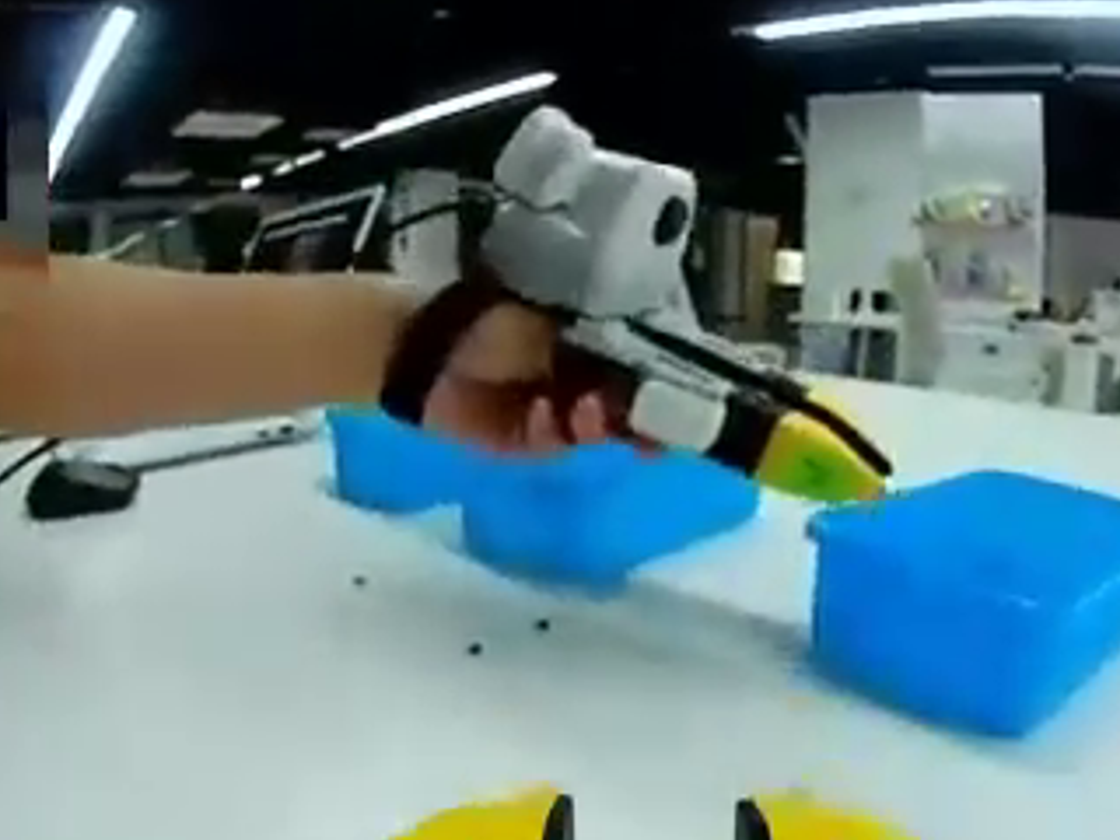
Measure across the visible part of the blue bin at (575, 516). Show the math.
Real size ≈ 17.3 cm
Edges: (463, 516), (750, 516)
Size in pixels = 750 - 463 = 287 px
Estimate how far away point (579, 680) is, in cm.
27.7
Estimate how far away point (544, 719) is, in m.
0.249
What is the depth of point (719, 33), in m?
3.935
